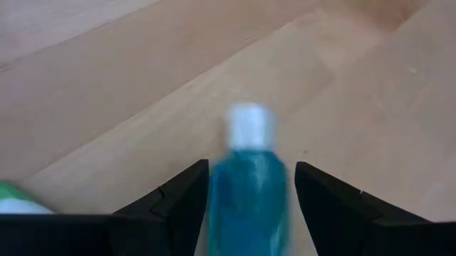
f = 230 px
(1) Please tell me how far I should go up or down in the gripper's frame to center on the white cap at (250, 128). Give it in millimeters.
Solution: 18mm up
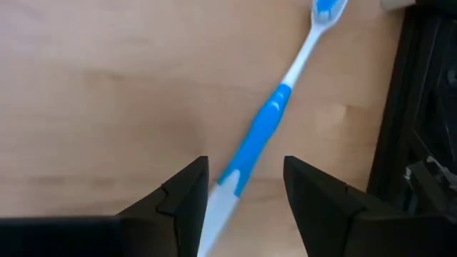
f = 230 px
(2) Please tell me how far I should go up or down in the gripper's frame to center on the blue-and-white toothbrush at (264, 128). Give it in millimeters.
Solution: 13mm up
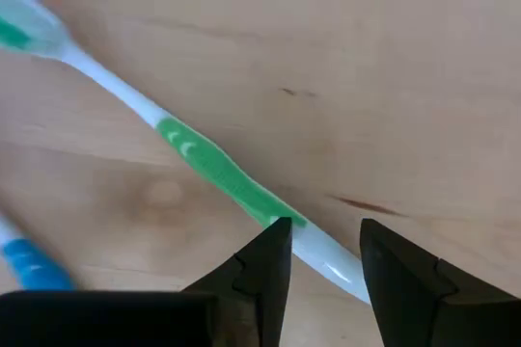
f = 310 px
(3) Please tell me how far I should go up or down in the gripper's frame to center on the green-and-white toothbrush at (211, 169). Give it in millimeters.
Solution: 20mm up
